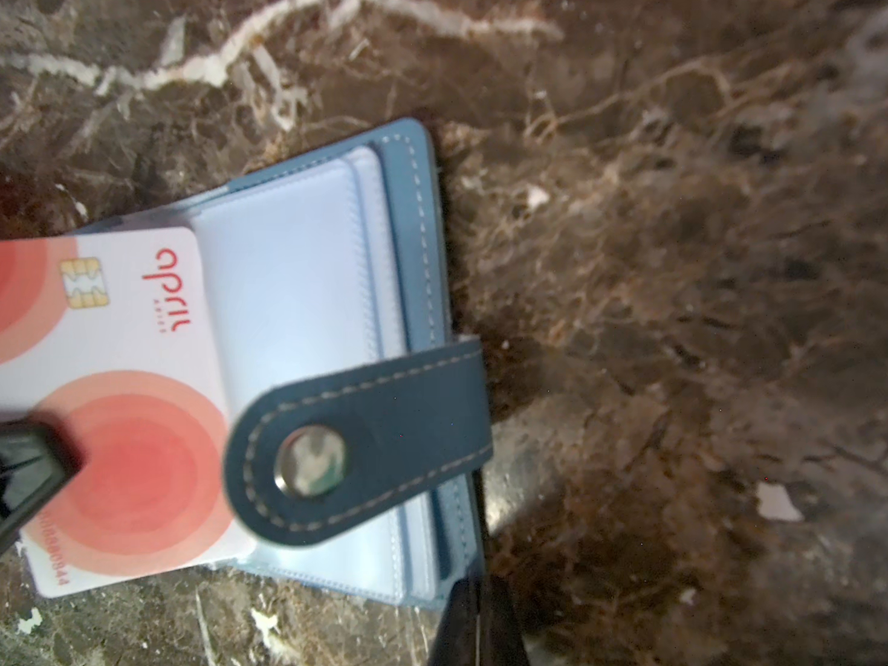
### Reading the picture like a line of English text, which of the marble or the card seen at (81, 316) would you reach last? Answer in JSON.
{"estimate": "the marble"}

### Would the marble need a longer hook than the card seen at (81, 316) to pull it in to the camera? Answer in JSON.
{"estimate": "no"}

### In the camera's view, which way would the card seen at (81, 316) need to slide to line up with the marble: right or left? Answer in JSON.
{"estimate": "right"}

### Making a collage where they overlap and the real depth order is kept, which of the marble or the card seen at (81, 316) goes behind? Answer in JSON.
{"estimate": "the card"}

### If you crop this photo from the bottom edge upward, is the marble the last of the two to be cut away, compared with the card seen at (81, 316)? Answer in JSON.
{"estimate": "yes"}

